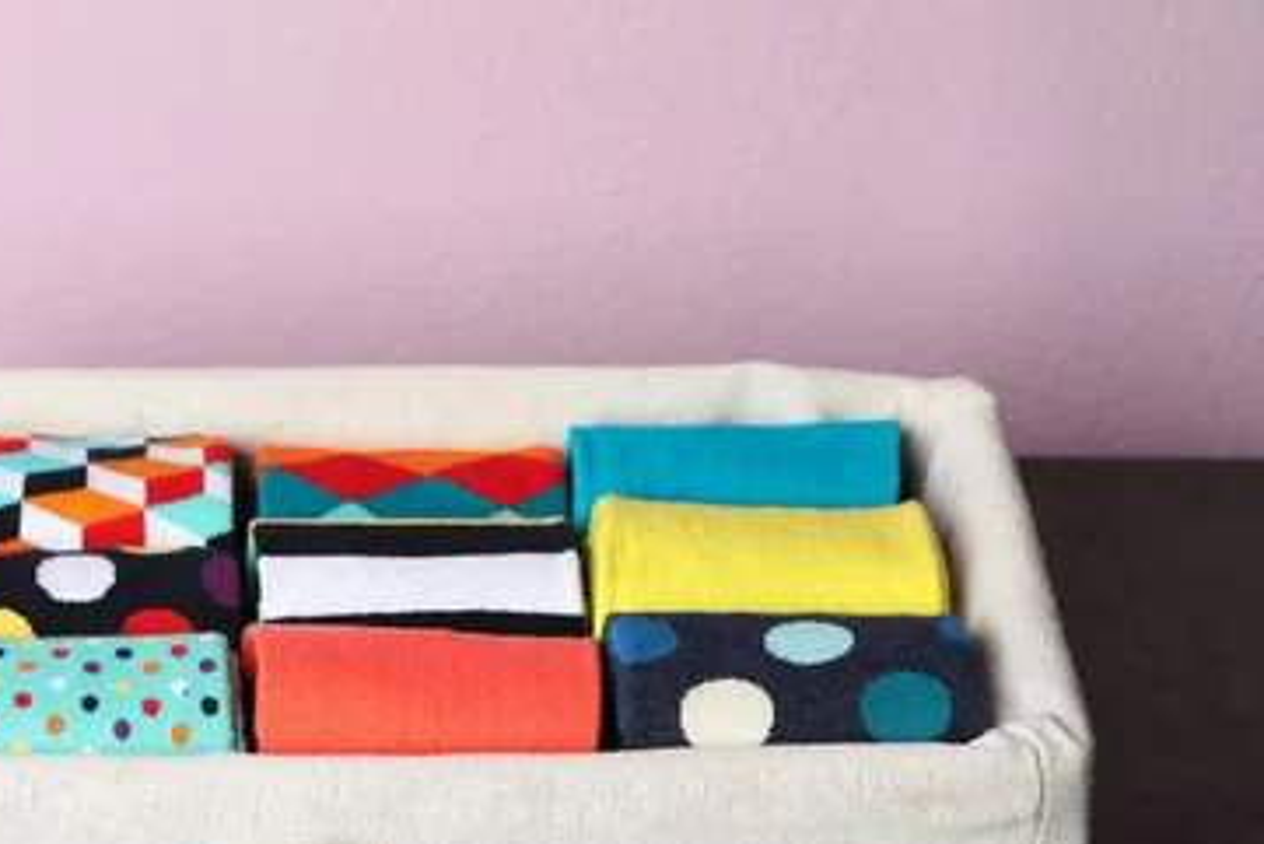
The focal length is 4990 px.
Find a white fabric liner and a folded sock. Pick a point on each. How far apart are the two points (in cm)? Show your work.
White fabric liner: at (243, 814), depth: about 117.8 cm
Folded sock: at (793, 681), depth: about 122.0 cm
Difference in the image plane: about 13.8 cm
Depth difference = 122.0 - 117.8 = 4.2 cm
Total distance = sqrt(difference in the image plane^2 + depth difference^2) = sqrt(13.8^2 + 4.2^2) = 14.4 cm
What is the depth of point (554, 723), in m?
1.22
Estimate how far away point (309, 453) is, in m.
1.33
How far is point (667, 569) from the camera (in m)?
1.27
